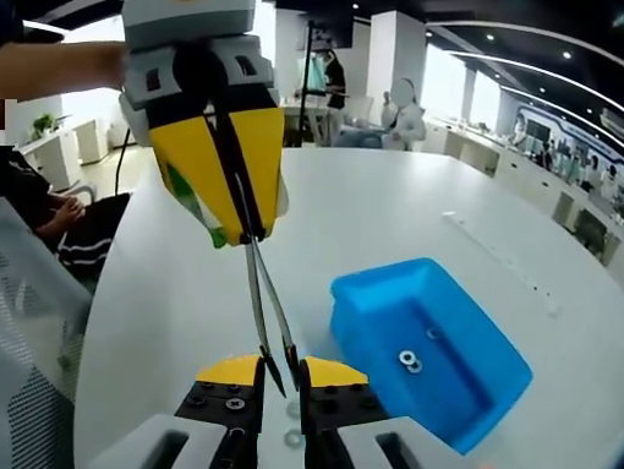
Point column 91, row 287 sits 20.0 in from the camera.
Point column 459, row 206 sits 20.7 in from the camera.
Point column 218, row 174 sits 3.0 in from the camera.
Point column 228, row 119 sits 3.4 in from the camera.
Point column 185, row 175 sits 2.8 in from the camera.
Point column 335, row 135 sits 91.2 in from the camera.
